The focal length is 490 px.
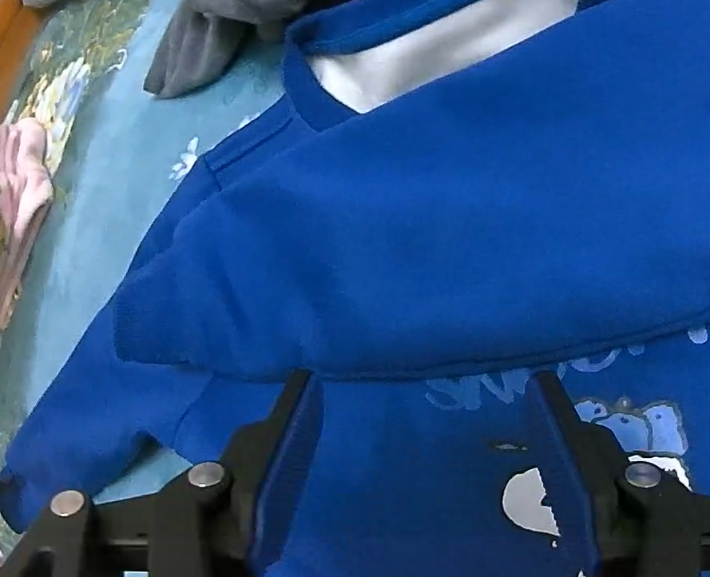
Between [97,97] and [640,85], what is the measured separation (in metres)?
0.523

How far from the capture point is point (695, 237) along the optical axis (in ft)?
0.420

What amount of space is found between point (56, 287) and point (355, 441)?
0.377m

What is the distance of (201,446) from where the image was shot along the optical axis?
0.736ft

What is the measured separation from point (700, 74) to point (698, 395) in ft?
0.367

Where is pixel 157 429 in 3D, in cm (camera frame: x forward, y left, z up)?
(24.8, 11.0, -7.9)

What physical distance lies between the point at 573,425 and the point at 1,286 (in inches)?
24.32

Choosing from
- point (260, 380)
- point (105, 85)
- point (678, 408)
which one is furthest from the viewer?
point (105, 85)

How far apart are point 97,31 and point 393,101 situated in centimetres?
55.7

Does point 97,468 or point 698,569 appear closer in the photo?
point 698,569

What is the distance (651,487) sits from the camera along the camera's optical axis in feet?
0.218

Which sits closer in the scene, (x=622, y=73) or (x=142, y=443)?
(x=622, y=73)

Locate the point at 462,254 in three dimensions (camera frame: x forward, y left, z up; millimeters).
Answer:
(173, -38, 12)

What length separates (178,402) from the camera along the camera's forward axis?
0.813 ft

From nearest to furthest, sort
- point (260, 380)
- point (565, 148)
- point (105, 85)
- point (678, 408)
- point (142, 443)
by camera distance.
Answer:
point (678, 408), point (565, 148), point (260, 380), point (142, 443), point (105, 85)

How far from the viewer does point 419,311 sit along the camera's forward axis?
0.586 ft

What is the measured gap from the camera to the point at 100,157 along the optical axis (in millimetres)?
416

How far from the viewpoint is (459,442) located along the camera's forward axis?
0.564ft

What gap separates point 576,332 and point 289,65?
18.3 cm

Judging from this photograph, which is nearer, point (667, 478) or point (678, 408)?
point (667, 478)

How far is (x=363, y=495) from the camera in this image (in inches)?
7.40

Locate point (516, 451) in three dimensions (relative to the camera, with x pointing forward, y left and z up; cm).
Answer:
(16.0, -5.5, -5.9)

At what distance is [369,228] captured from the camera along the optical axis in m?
0.192
